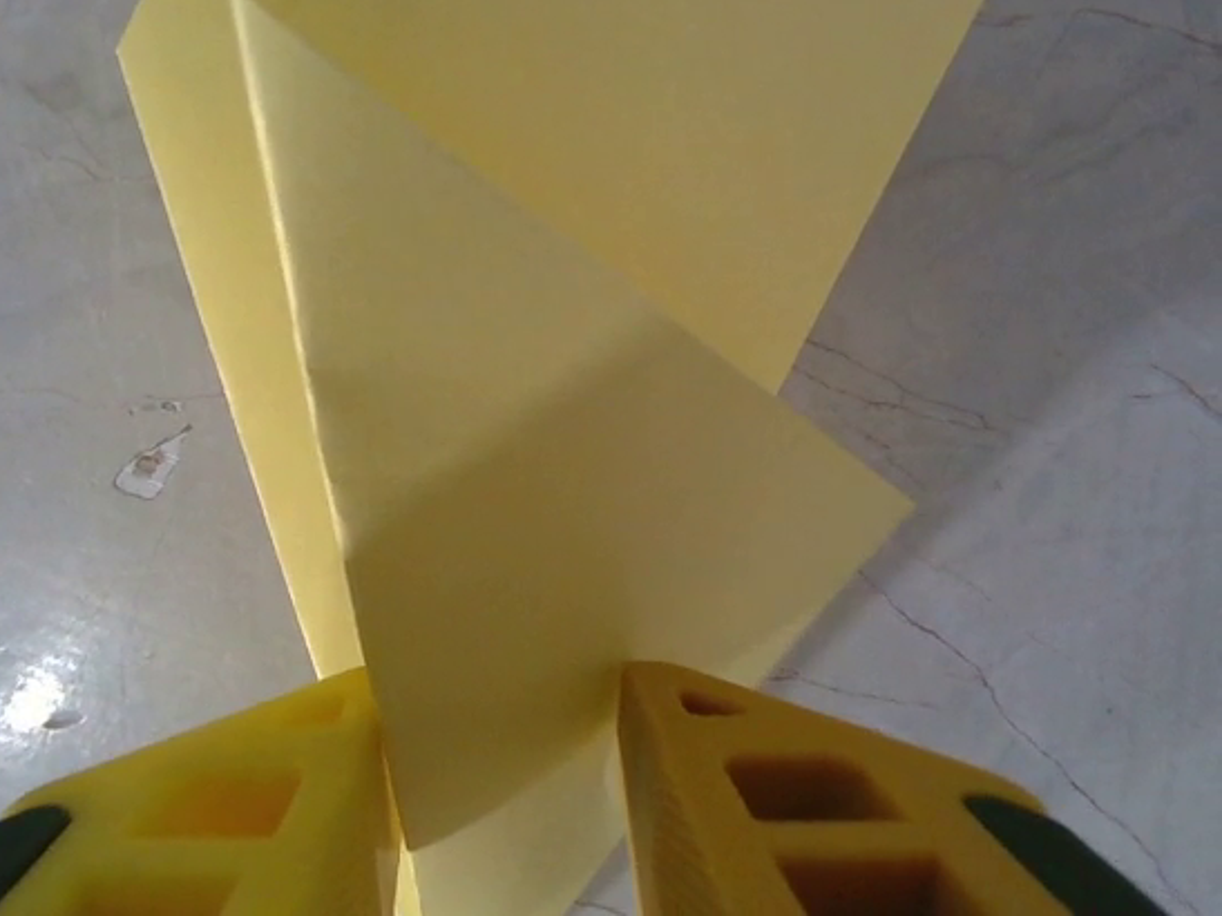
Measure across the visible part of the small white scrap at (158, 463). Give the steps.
True size: about 1.0 cm
Edge pixels: (127, 495), (184, 438)
Apparent size = sqrt((184 - 127)^2 + (495 - 438)^2) = 81 px
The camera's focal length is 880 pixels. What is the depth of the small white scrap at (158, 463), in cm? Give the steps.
Distance from the camera = focal length * true size / apparent size = 880 * 1.0 / 81 = 10.9 cm
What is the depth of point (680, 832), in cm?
6.1
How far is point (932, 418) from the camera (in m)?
0.12
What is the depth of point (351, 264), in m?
0.07
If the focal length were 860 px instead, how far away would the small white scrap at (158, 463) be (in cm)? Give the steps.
Distance from the camera = focal length * true size / apparent size = 860 * 1.0 / 81 = 10.6 cm
